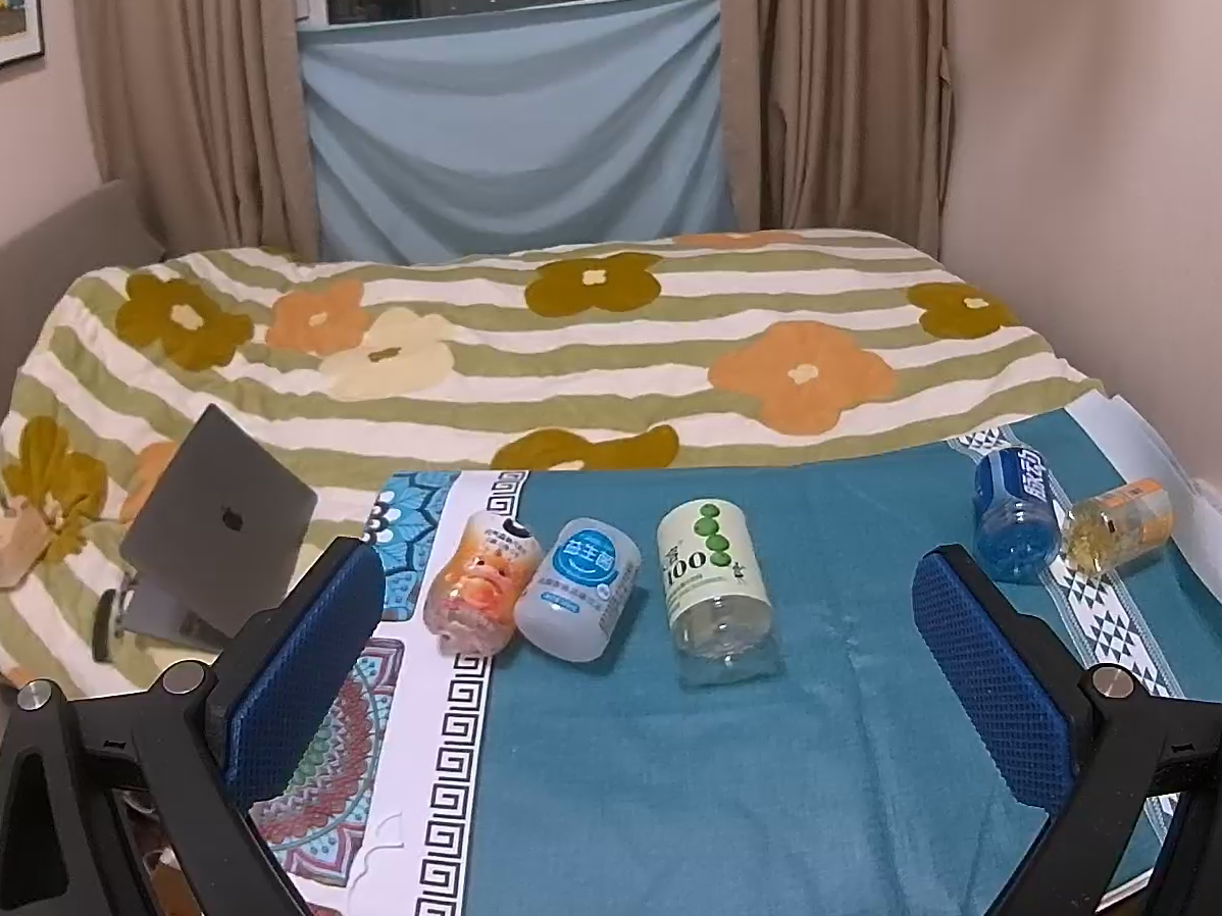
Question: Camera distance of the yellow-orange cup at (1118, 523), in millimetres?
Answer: Close to 350 millimetres.

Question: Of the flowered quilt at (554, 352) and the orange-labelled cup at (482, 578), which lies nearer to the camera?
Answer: That's the orange-labelled cup.

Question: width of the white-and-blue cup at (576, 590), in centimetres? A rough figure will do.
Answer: About 6 centimetres, judging by the image.

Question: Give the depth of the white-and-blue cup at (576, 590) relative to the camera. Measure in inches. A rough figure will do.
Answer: About 14 inches from the camera.

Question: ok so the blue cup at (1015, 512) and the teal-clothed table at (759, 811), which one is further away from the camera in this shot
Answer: The more distant is the blue cup.

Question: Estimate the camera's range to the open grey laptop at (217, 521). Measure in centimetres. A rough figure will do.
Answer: I'd estimate 60 centimetres.

